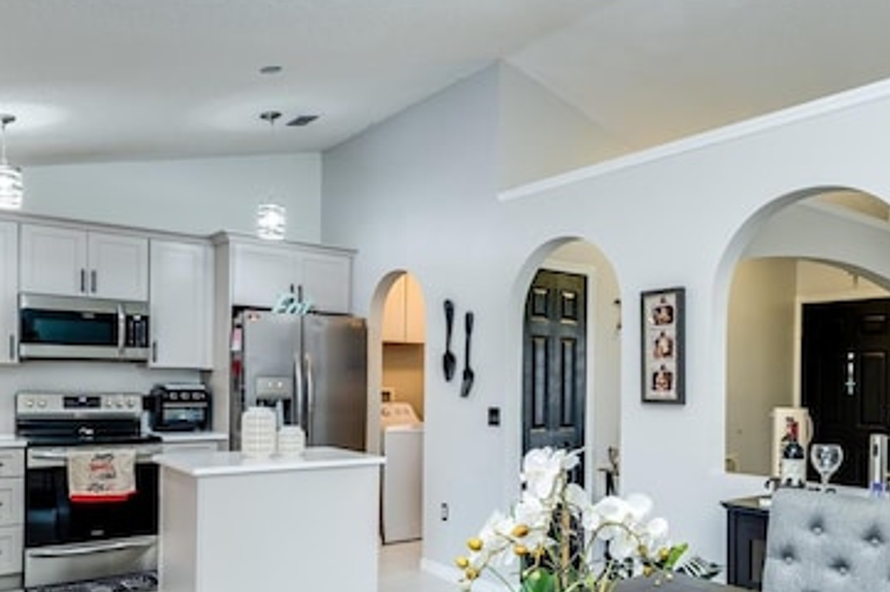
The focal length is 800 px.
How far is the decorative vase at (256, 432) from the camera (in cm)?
398.8
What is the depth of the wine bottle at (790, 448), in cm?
328.3
